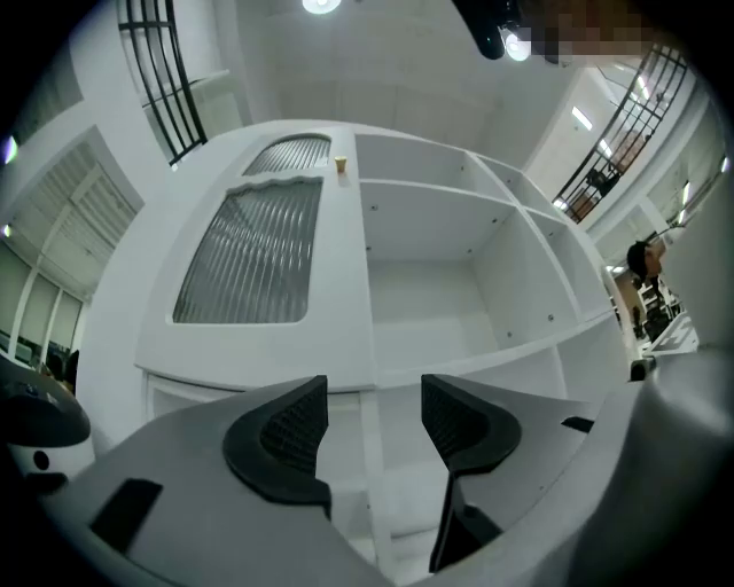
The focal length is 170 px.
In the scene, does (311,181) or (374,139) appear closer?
(311,181)

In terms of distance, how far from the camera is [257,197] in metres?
0.243

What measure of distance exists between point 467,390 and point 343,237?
187 mm

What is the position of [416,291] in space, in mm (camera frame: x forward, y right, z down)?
(463, 126, -1)

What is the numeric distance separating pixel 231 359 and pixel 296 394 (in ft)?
0.381

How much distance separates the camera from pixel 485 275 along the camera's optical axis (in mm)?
464

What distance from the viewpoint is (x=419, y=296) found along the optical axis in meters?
0.458

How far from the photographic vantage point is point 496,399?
0.159 feet

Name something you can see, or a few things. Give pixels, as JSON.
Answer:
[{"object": "ribbed glass pane", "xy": [248, 252]}]

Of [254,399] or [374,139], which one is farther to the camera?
[374,139]

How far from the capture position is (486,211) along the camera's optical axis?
347mm

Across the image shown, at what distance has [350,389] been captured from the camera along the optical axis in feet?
0.456

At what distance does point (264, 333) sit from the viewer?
0.474 feet

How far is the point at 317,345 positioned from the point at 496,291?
0.491m

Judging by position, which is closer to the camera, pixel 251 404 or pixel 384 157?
pixel 251 404

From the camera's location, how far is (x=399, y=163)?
505 millimetres

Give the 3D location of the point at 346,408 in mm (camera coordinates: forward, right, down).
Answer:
(136, -21, 104)

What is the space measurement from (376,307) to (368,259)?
0.474ft
